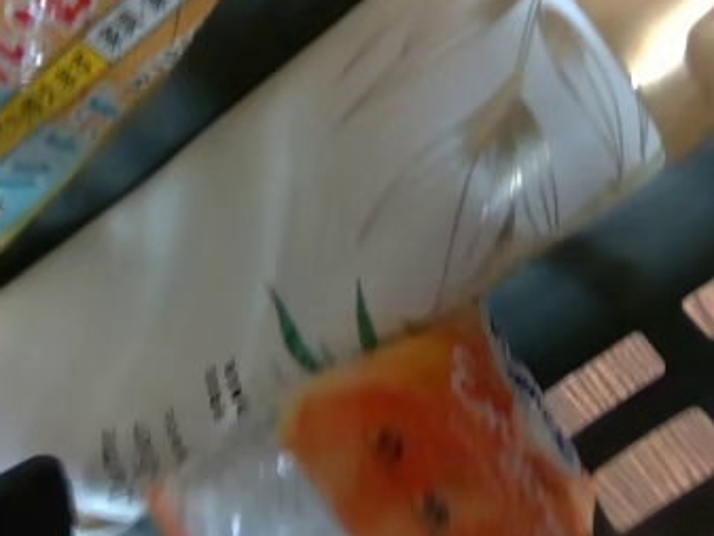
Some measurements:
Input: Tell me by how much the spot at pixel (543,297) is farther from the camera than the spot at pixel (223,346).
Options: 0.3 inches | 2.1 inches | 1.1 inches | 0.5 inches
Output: 2.1 inches
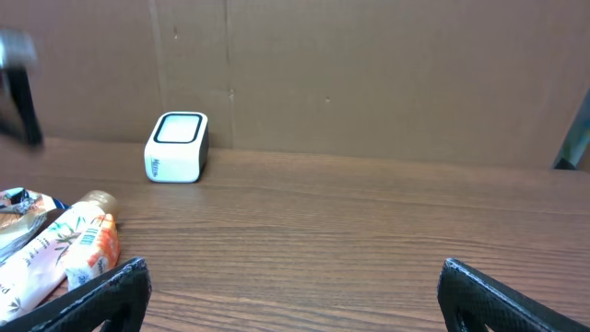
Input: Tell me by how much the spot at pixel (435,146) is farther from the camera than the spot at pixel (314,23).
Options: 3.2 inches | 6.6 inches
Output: 3.2 inches
